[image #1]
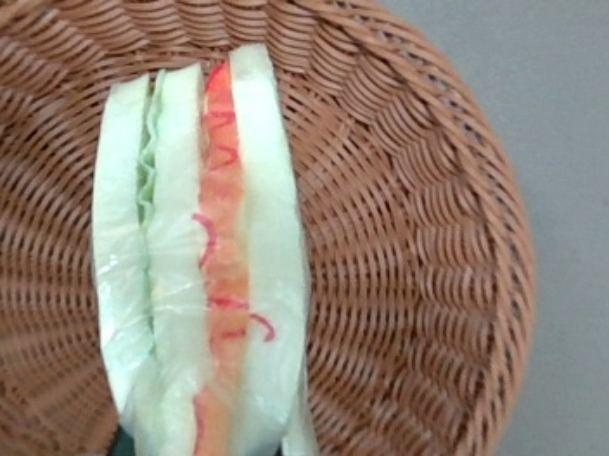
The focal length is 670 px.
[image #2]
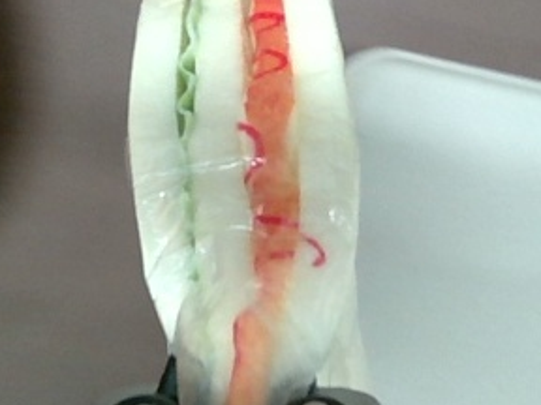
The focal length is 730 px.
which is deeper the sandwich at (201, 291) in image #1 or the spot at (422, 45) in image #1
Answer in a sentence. Measured from the camera, the farther of the sandwich at (201, 291) in image #1 and the spot at (422, 45) in image #1 is the spot at (422, 45) in image #1.
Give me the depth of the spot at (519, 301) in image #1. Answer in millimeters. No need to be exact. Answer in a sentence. From the look of it, the spot at (519, 301) in image #1 is 276 millimeters from the camera.
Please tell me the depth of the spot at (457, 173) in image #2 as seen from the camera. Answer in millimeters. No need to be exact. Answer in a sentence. The spot at (457, 173) in image #2 is at a depth of 380 millimeters.
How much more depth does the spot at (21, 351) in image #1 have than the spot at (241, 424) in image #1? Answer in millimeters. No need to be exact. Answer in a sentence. The spot at (21, 351) in image #1 sits deeper in the scene than the spot at (241, 424) in image #1, by 192 millimeters.
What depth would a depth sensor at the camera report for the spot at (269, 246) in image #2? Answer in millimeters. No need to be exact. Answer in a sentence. The z-distance from the camera to the spot at (269, 246) in image #2 is 146 millimeters.
